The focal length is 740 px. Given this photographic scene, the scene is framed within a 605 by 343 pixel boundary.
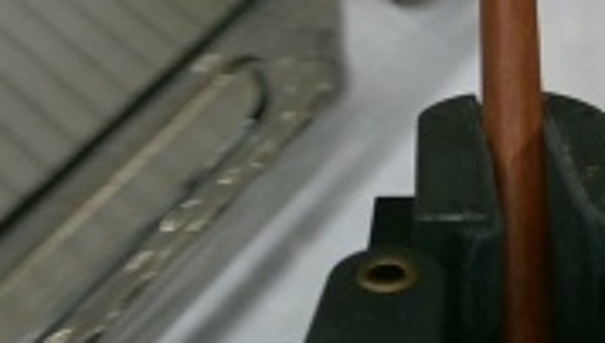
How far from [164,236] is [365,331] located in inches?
5.36

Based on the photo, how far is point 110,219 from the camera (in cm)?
16.7

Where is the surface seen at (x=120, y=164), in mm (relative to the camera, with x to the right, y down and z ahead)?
(-35, -2, 155)

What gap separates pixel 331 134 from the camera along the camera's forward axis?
0.729 feet

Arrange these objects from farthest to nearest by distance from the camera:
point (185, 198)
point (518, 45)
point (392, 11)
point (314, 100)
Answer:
point (392, 11) > point (314, 100) > point (185, 198) > point (518, 45)

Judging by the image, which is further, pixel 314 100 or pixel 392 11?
pixel 392 11

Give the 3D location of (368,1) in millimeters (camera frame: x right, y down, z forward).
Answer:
(22, -56, 238)

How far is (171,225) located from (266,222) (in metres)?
0.03

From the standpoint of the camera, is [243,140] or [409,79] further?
[409,79]

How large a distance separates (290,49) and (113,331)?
0.09 metres

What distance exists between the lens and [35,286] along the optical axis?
16.2 centimetres

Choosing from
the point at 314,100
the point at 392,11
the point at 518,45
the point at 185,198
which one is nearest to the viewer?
the point at 518,45

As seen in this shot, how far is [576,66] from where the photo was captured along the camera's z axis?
8.70 inches

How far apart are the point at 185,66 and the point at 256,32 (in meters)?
0.02

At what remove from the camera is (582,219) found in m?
0.07

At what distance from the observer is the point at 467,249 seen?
7.6cm

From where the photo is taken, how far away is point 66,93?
0.23 meters

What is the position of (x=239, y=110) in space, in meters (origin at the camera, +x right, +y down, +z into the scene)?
(-0.014, -0.015, 0.181)

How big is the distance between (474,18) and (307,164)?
72 mm

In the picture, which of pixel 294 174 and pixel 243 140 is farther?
pixel 294 174

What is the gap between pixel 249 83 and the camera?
17.5 cm

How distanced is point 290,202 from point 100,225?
6.3cm

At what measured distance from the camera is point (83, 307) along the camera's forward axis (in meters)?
0.19
